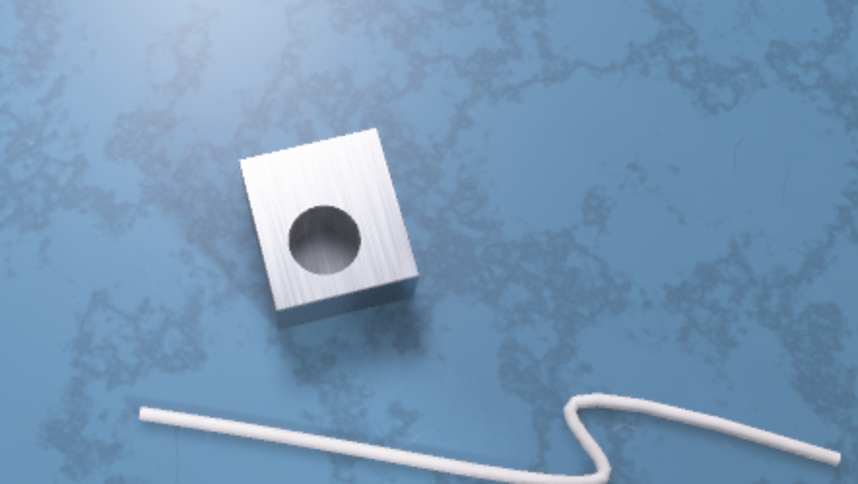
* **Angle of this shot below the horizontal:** 72°
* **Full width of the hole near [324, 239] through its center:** 34 mm
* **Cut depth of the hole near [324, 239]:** 37 mm
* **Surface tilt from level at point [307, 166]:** 0°
